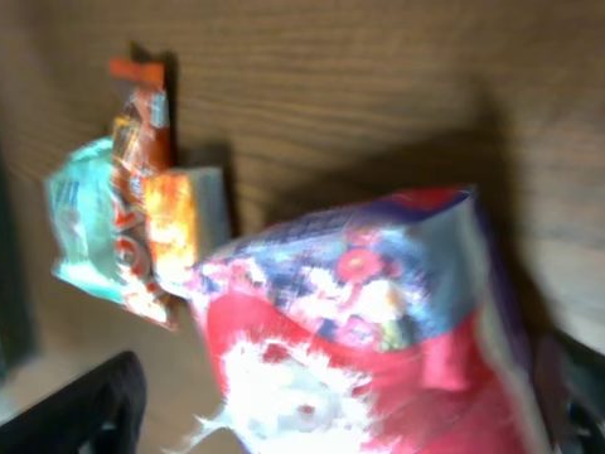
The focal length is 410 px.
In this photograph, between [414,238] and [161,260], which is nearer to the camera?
[414,238]

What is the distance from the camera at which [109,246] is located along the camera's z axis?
28.5 centimetres

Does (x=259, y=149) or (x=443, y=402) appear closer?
(x=443, y=402)

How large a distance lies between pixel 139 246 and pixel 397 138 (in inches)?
7.03

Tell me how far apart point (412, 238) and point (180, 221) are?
0.471 feet

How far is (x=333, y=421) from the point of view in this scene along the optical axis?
0.450 feet

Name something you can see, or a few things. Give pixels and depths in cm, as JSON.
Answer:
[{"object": "bag", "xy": [368, 329], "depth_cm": 12.2}]

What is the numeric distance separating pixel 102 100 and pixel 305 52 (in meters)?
0.19

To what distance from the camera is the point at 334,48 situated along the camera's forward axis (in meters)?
0.17

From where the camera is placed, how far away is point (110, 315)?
15.32 inches

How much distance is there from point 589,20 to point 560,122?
0.03 m

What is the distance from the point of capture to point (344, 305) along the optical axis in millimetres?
125

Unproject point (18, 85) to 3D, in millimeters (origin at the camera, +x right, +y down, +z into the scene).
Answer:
(-264, -132, 395)

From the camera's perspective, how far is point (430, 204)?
124mm

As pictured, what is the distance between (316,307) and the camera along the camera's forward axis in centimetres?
13.1

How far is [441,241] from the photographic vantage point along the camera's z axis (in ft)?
0.38

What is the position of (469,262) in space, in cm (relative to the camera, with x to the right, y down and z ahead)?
(5.1, 1.1, 12.2)

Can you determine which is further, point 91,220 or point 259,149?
point 91,220
